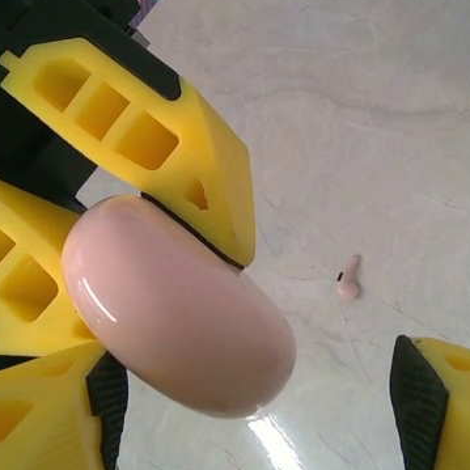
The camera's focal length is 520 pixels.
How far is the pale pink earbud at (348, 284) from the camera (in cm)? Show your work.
Real size: about 2.8 cm
Edges: (348, 261), (348, 299)
Size in pixels = 299 - 261 = 38 px
Distance from the camera = focal length * real size / size in pixels = 520 * 2.8 / 38 = 38.3 cm
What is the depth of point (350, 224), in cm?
39.4
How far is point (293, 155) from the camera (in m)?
0.45
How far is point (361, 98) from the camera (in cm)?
43.8
